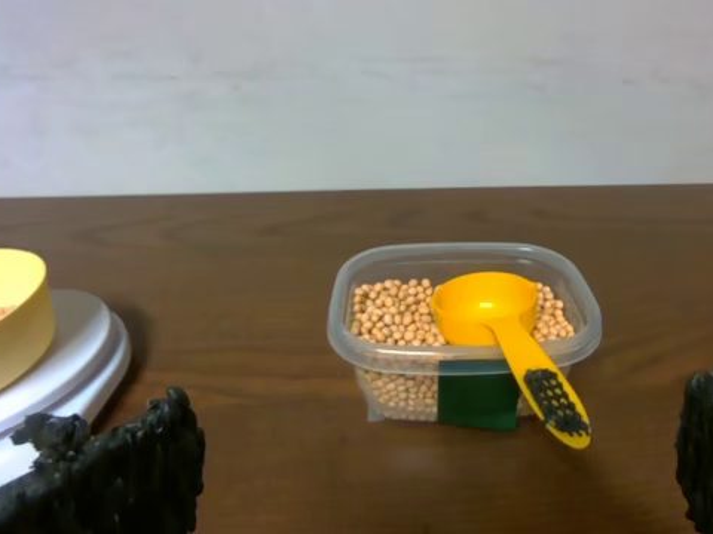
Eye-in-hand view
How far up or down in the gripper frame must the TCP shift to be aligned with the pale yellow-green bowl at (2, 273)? 6.8 centimetres down
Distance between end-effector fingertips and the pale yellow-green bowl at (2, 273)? ~36.7 centimetres
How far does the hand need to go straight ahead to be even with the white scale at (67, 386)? ~15.6 centimetres
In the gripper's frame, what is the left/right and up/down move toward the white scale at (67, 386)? 21.7 centimetres left, then 11.4 centimetres down
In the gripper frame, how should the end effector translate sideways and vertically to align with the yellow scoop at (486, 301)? 3.7 centimetres right, then 8.4 centimetres down
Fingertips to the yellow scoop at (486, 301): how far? ~22.7 centimetres
